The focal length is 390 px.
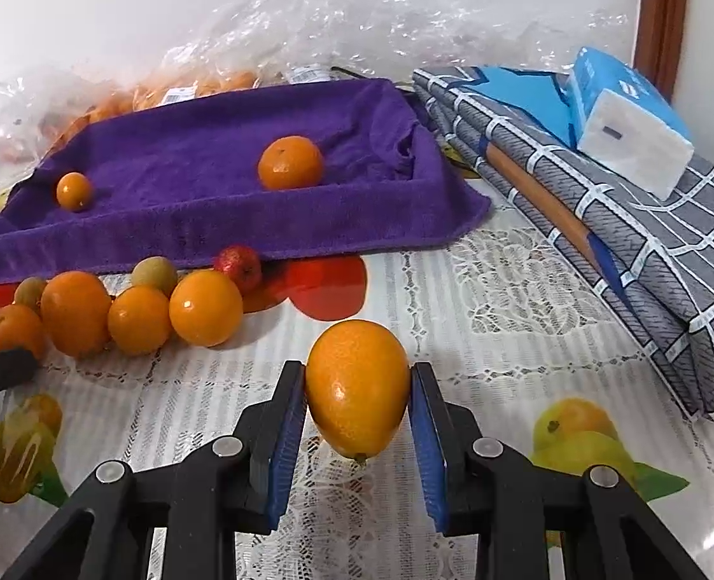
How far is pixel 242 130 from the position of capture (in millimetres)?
335

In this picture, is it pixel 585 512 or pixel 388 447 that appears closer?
pixel 585 512

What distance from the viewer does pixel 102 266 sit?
0.659ft

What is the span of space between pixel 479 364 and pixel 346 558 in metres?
0.09

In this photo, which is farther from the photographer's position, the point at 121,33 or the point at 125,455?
the point at 121,33

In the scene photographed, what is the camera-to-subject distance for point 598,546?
0.148 ft

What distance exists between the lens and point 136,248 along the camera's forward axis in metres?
0.20

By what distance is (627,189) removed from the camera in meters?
0.21

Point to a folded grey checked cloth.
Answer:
(669, 236)

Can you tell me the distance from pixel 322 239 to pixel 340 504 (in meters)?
0.13

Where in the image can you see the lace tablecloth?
(510, 299)

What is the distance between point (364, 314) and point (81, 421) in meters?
0.14

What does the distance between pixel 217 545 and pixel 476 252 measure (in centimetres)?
19.1

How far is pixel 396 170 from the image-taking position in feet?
0.80

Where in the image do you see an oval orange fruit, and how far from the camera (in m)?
(357, 390), 0.099 m

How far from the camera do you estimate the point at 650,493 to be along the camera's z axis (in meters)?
0.10

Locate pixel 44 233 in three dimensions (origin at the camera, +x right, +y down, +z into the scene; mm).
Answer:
(-197, -33, 188)

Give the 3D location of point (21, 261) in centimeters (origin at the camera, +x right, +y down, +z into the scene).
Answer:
(-23.3, -1.7, 19.7)

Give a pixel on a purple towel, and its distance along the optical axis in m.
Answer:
[223,217], 0.192 m

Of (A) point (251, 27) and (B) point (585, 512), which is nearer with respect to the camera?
(B) point (585, 512)

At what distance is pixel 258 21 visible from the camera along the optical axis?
15.25 inches
